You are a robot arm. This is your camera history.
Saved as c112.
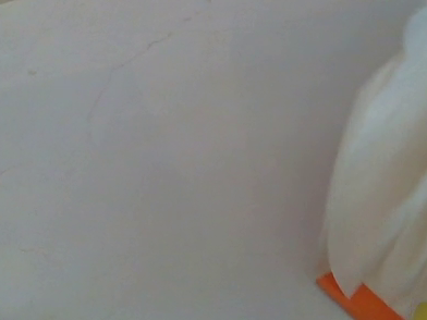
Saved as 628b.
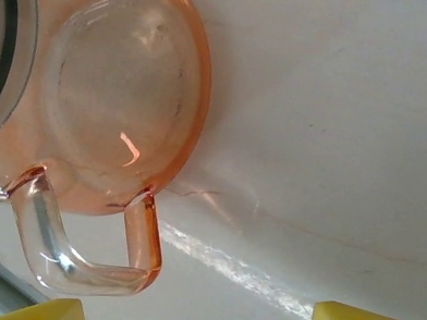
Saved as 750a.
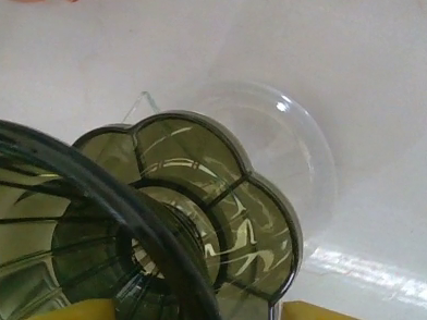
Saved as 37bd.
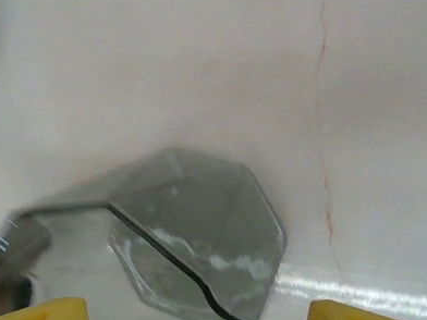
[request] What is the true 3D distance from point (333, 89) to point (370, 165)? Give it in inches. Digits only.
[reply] 1.4
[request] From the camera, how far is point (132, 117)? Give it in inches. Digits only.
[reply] 8.2
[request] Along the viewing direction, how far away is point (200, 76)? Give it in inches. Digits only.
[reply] 7.7
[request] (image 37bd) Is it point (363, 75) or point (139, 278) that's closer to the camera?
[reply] point (363, 75)
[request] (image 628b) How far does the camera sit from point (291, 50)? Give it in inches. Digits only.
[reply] 5.9
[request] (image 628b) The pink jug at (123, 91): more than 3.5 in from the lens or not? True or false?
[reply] True.
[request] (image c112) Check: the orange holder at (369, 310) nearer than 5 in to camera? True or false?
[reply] False.
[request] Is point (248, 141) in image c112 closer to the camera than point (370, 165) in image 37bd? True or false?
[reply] False.
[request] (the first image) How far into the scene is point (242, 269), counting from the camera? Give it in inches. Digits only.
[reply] 8.9
